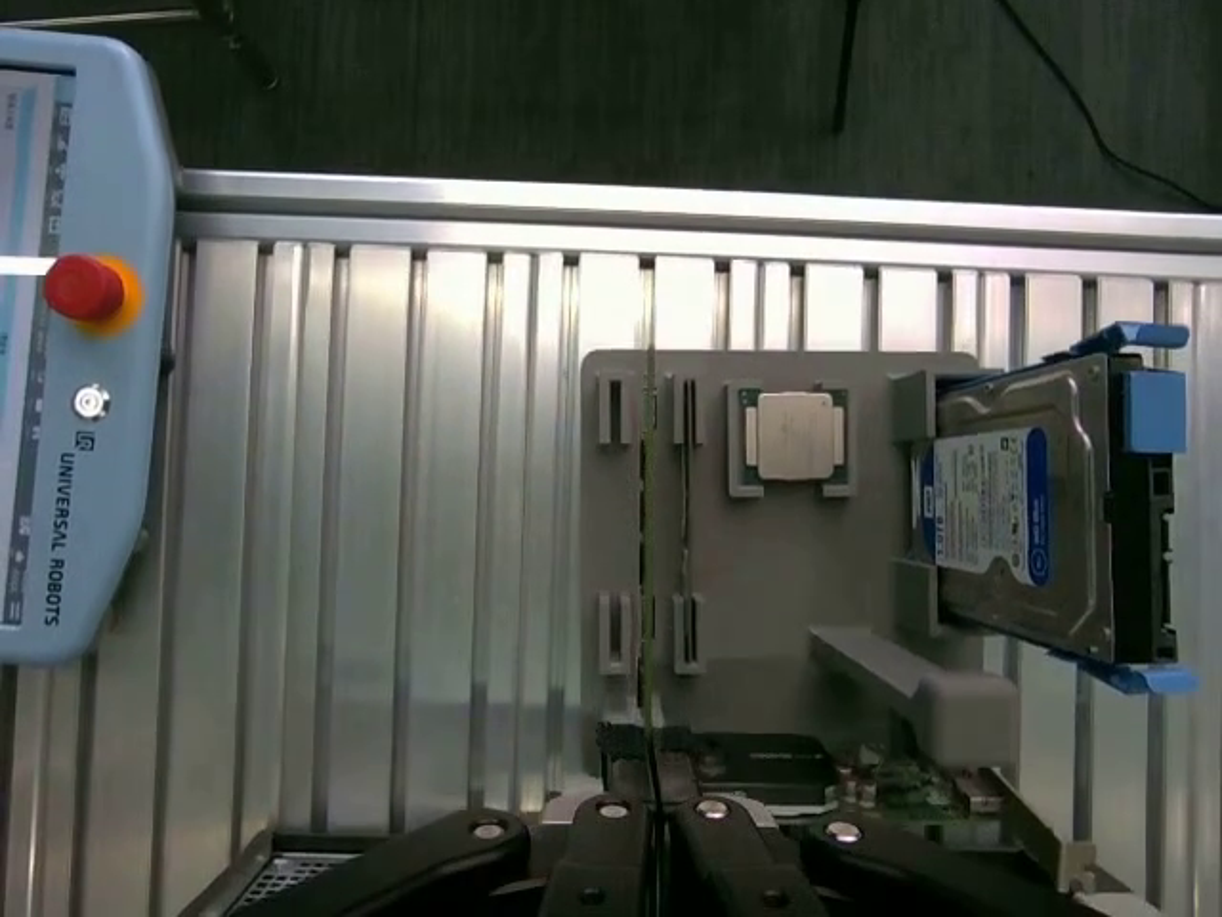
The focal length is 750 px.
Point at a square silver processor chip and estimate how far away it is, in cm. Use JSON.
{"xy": [787, 436], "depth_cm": 37.3}
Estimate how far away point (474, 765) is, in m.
0.38
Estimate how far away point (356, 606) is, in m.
0.38
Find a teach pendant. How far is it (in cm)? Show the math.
Location: (86, 344)
Opposite edges: (87, 37), (87, 648)
Apparent size = 648 - 37 = 611 px
Real size ≈ 28.7 cm
Distance = focal length · real size / apparent size = 750 · 28.7 / 611 = 35.2 cm
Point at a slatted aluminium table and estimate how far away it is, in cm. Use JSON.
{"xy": [382, 572], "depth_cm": 38.4}
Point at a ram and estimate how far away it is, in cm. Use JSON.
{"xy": [684, 518], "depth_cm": 37.8}
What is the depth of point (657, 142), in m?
1.26
